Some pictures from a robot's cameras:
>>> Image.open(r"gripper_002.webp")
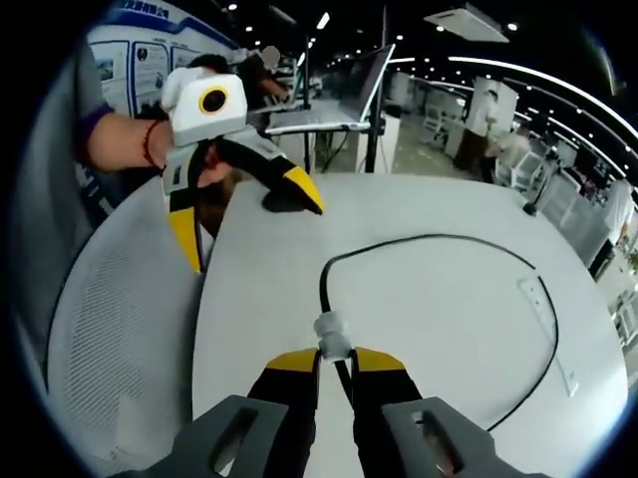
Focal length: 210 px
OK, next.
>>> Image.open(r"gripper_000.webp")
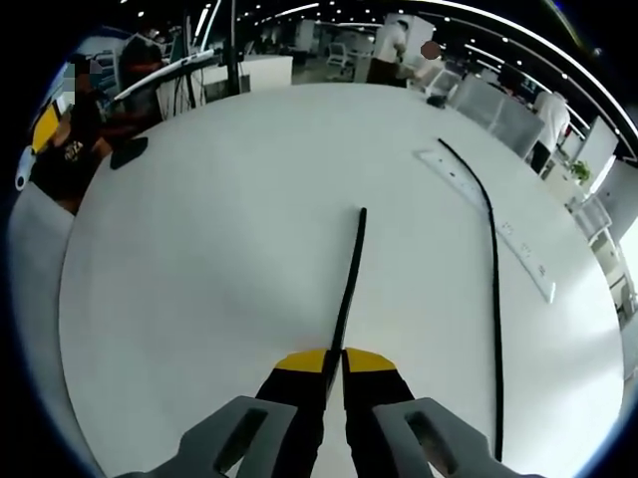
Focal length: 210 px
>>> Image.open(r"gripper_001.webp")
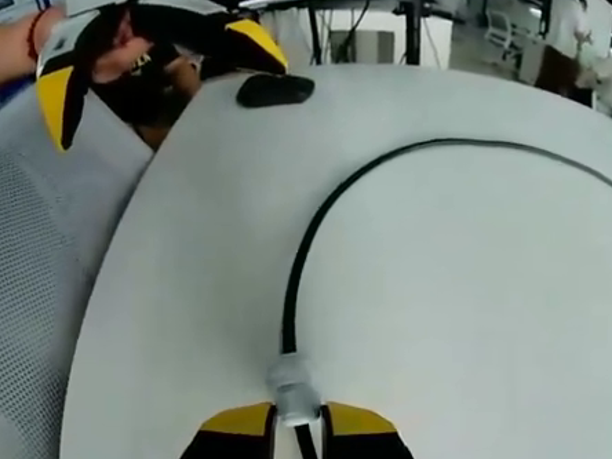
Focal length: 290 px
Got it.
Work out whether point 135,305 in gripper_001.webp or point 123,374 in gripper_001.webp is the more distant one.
That would be point 135,305 in gripper_001.webp.

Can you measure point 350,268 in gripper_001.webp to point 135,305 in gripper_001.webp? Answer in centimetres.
That's roughly 13.9 cm.

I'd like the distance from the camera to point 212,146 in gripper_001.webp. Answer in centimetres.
Estimated at 28.4 cm.

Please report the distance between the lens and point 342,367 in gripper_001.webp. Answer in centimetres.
13.0 cm or so.

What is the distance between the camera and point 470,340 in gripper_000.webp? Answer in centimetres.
13.4 cm from the camera.

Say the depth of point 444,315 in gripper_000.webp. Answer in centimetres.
14.6 cm from the camera.

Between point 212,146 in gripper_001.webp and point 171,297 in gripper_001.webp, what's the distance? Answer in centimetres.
Roughly 17.5 cm.

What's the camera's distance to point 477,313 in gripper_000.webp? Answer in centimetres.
It's 14.8 cm away.

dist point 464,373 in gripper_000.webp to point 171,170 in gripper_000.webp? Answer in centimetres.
About 39.4 cm apart.

